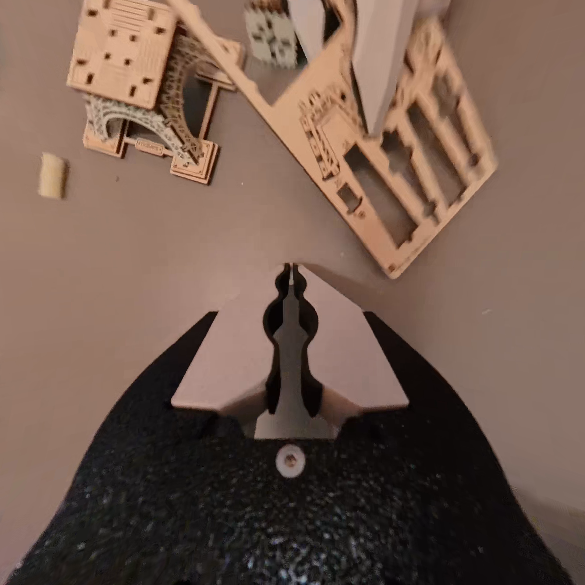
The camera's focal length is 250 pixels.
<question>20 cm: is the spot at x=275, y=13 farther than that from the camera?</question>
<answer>No</answer>
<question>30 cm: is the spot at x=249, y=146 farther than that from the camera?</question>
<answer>No</answer>
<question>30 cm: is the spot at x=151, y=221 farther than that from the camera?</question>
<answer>No</answer>
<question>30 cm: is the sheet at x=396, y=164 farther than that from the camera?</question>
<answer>No</answer>
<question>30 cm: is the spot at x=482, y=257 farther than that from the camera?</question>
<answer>No</answer>
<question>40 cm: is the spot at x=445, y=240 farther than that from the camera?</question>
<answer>No</answer>
